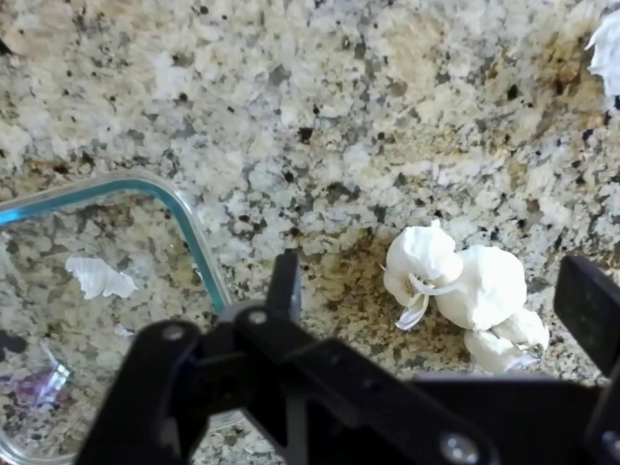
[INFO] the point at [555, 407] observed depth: 8.6 centimeters
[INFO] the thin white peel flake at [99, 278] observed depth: 31.9 centimeters
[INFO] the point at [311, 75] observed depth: 27.4 centimeters
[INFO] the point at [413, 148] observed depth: 29.2 centimeters
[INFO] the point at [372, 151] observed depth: 29.2 centimeters
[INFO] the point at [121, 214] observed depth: 30.4 centimeters
